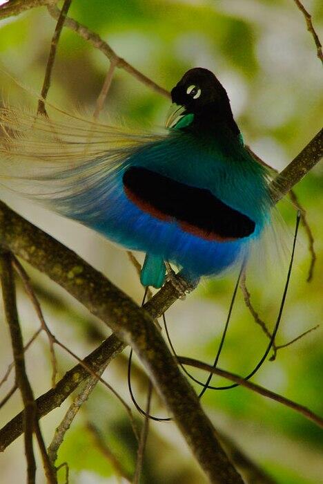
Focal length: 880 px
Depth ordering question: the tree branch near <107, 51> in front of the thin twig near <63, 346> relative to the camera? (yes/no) no
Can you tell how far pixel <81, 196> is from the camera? 90.6 cm
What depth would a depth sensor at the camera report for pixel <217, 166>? 88.0 cm
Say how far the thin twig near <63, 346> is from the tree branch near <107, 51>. 38.1 cm
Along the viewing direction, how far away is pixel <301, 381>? 126.5 cm
